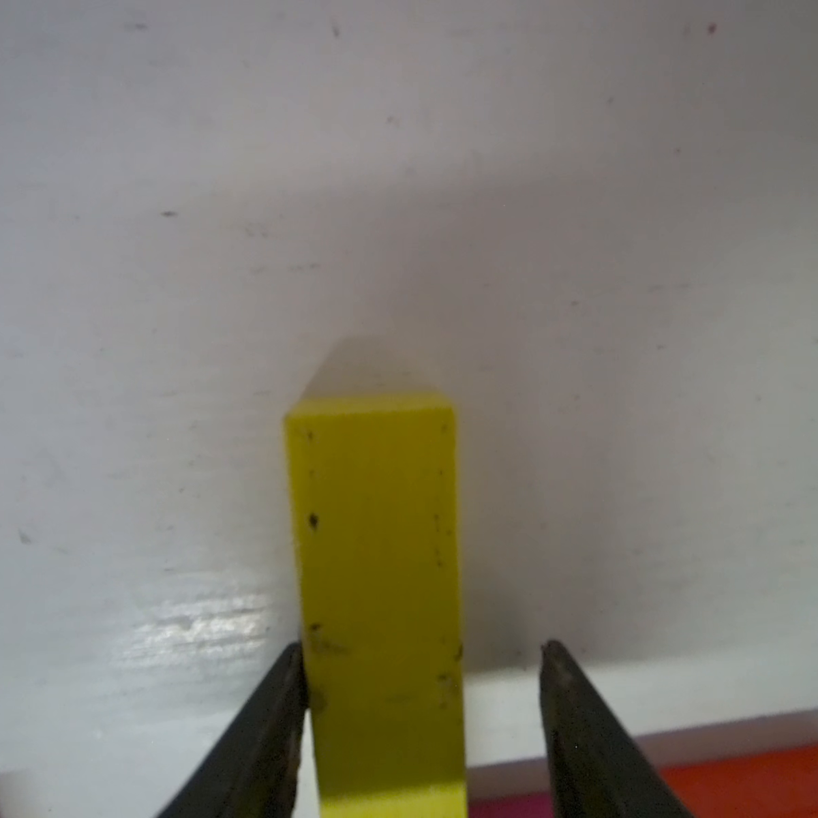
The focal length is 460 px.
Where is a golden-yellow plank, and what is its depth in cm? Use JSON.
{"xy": [371, 450], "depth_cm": 7.4}
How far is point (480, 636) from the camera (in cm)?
9.8
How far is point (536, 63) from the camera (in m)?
0.08
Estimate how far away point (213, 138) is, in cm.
7.5
